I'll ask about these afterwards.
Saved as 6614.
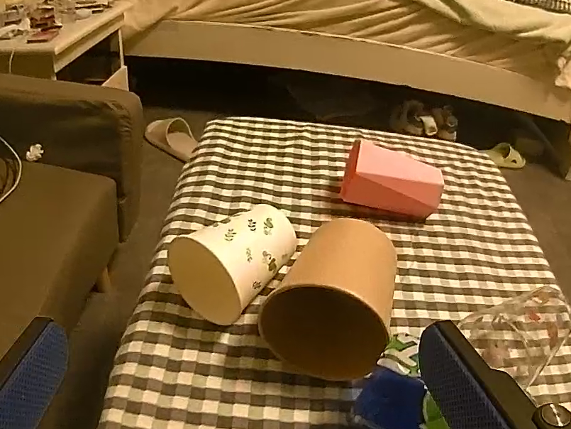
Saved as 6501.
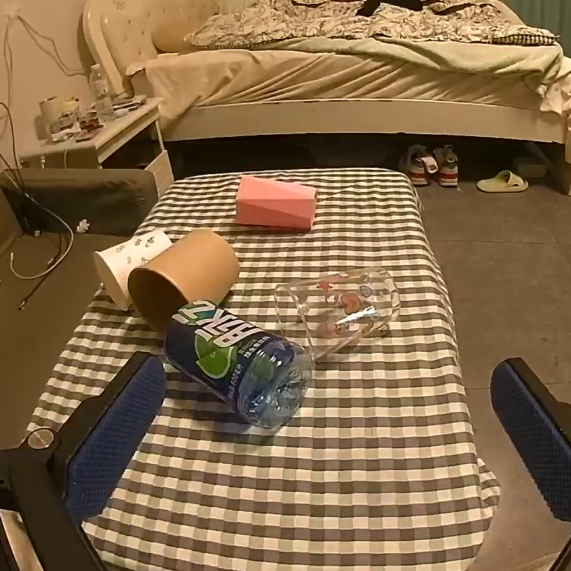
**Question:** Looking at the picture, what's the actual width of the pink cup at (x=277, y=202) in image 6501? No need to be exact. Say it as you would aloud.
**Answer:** sixty millimetres

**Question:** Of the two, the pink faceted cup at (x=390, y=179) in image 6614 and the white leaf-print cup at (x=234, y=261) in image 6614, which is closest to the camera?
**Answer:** the white leaf-print cup

